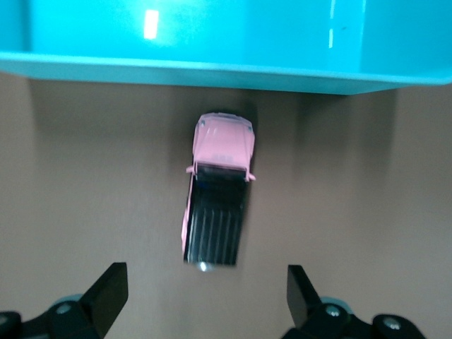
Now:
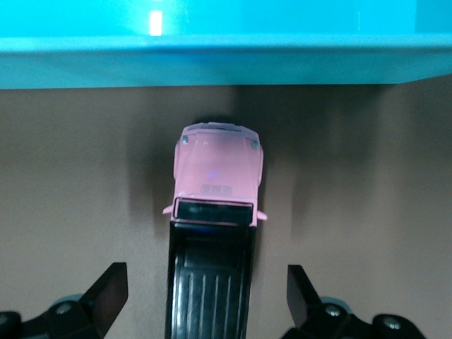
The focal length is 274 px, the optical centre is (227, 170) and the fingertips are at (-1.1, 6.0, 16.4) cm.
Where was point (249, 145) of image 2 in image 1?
[246, 129]
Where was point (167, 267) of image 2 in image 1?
[188, 204]
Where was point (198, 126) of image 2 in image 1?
[211, 115]
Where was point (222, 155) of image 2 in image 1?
[227, 136]
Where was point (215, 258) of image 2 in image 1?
[221, 199]
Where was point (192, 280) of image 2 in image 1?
[205, 214]
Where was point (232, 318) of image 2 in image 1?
[229, 240]
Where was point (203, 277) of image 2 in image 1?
[212, 212]
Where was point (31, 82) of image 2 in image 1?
[88, 78]
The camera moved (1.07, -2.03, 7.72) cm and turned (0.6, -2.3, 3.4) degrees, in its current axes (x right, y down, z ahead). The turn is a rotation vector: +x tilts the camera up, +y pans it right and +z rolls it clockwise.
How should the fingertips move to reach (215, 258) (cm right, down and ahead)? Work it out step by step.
Same point in image 1: (221, 199)
Lens distortion: small
Corrected for the turn = (221, 199) rotated by (-0.6, 2.3, -3.4) degrees = (234, 202)
Parallax in y = 202 − 258 = -56 px
Pixels from centre = 202 − 170 = 32 px
Depth = (focal length × move down − pixels from centre × move ahead) / parallax = (274 × (-2.03) − 32 × 7.72) / (-56) = (-556.22 − 247.04) / (-56) = -803.26 / (-56) = 14.3 cm
Right of the camera = (x − centre x) × depth / focal length = (215 − 227) × 14.3 / 274 = -0.6 cm
Down from the camera = (y − centre y) × depth / focal length = (258 − 170) × 14.3 / 274 = 4.6 cm
From the fingertips = (right, down, depth) − fingertips = (-0.6, 4.6, 14.3) − (-1.1, 6.0, 16.4) = (0.5, -1.4, -2.1) cm
Is that point where the fingertips would close? maybe
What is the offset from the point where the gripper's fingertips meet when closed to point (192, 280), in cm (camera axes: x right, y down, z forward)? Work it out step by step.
Same point in image 1: (205, 214)
Lens distortion: small
Corrected for the turn = (205, 214) rotated by (-0.6, 2.3, -3.4) degrees = (219, 218)
Parallax in y = 218 − 280 = -62 px
Pixels from centre = 218 − 170 = 48 px
Depth = (focal length × move down − pixels from centre × move ahead) / parallax = (274 × (-2.03) − 48 × 7.72) / (-62) = (-556.22 − 370.56) / (-62) = -926.78 / (-62) = 14.9 cm
Right of the camera = (x − centre x) × depth / focal length = (192 − 227) × 14.9 / 274 = -1.9 cm
Down from the camera = (y − centre y) × depth / focal length = (280 − 170) × 14.9 / 274 = 6.0 cm
From the fingertips = (right, down, depth) − fingertips = (-1.9, 6.0, 14.9) − (-1.1, 6.0, 16.4) = (-0.8, 0.0, -1.5) cm
Is that point where the fingertips would close? yes
